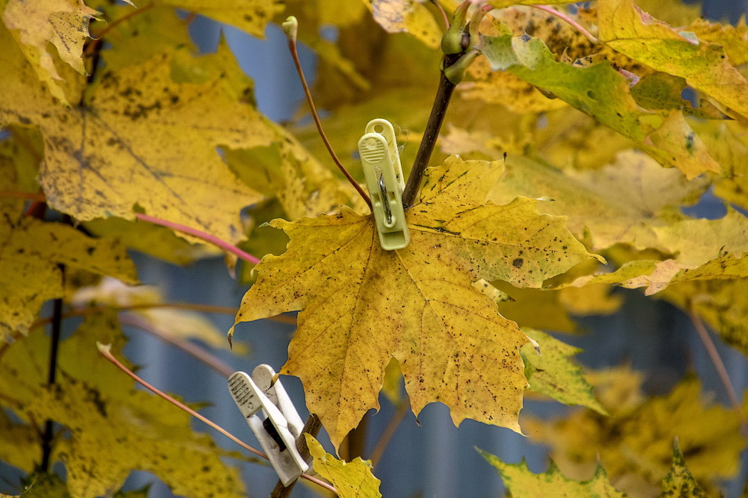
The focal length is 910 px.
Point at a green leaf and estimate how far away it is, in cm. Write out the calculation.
Position in the image: (601, 100)
Endpoints: (482, 35), (718, 167)
Span in pixels = sqrt((718 - 482)**2 + (167 - 35)**2) = 270 px
True span ~ 12.3 cm
Distance from the camera = focal length * true span / span in pixels = 910 * 12.3 / 270 = 41.5 cm
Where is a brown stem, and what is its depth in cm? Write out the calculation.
Position in the image: (52, 379)
Endpoints: (44, 472), (60, 264)
Span in pixels = sqrt((60 - 44)**2 + (472 - 264)**2) = 209 px
True span ~ 13.1 cm
Distance from the camera = focal length * true span / span in pixels = 910 * 13.1 / 209 = 57.0 cm
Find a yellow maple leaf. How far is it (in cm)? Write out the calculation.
Position in the image: (412, 300)
Endpoints: (239, 321), (580, 243)
Span in pixels = sqrt((580 - 239)**2 + (321 - 243)**2) = 350 px
True span ~ 16.4 cm
Distance from the camera = focal length * true span / span in pixels = 910 * 16.4 / 350 = 42.6 cm
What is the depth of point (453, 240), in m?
0.43
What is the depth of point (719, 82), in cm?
43.7
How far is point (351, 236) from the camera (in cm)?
43.7
